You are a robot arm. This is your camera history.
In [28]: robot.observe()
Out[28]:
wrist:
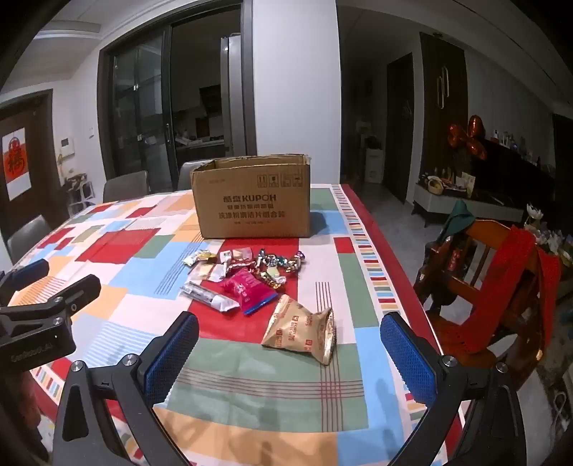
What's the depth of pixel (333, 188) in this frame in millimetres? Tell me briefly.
Roughly 753 mm.
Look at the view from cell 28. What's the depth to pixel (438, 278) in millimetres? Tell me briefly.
That's 480 mm.
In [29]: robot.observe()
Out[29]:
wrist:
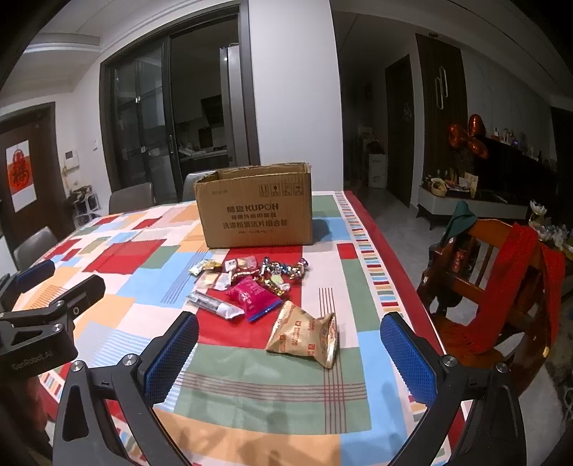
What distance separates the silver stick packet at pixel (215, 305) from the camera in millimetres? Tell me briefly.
It's roughly 296 mm from the lens.
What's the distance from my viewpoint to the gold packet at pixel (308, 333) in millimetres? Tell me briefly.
Around 221 mm.
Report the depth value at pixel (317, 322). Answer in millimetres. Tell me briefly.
It's roughly 229 mm from the lens.
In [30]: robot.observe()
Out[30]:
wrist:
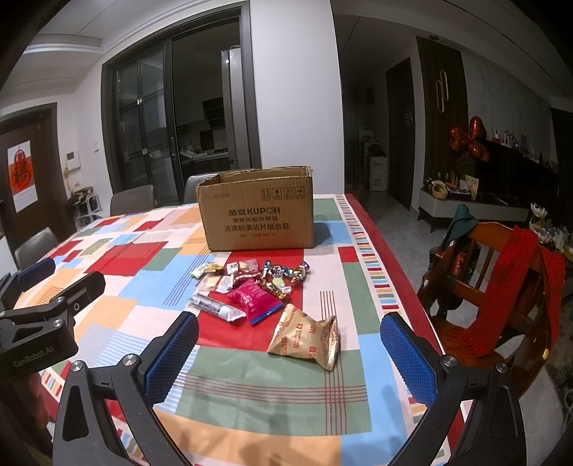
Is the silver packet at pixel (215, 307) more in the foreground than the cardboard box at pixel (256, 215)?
yep
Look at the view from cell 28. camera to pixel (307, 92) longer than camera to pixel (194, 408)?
yep
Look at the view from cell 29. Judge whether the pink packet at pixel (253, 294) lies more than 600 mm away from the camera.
nope
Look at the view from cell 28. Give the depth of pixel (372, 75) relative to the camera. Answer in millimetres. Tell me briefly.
Pixel (372, 75) sits about 2719 mm away.
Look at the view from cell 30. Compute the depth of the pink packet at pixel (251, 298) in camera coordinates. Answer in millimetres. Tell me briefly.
It's roughly 302 mm from the lens.
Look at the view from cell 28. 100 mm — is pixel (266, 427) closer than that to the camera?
nope
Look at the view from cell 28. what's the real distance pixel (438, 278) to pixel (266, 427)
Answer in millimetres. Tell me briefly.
About 531 mm, straight-line.
